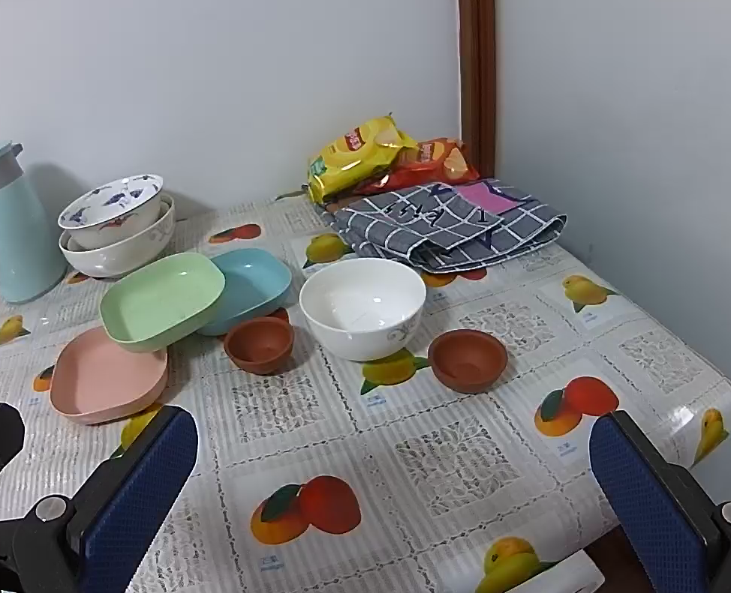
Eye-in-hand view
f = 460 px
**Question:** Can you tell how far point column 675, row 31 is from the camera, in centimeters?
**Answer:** Along the camera's viewing axis, point column 675, row 31 is 39.3cm out.

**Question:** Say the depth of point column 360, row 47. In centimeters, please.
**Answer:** The distance from the camera to point column 360, row 47 is 73.6cm.

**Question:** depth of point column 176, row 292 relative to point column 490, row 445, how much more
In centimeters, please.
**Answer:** Seen from the camera, point column 176, row 292 lies further off than point column 490, row 445 by about 15.0cm.

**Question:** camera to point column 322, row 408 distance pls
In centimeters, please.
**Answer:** Point column 322, row 408 has a depth from the camera of 40.1cm.

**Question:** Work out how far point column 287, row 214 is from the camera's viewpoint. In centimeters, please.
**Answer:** The scene depth at point column 287, row 214 is 73.8cm.

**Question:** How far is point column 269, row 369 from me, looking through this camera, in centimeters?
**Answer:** In this image, the depth of point column 269, row 369 is roughly 43.0cm.

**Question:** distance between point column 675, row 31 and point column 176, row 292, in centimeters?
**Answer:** Point column 675, row 31 and point column 176, row 292 sit about 67.6cm from each other.

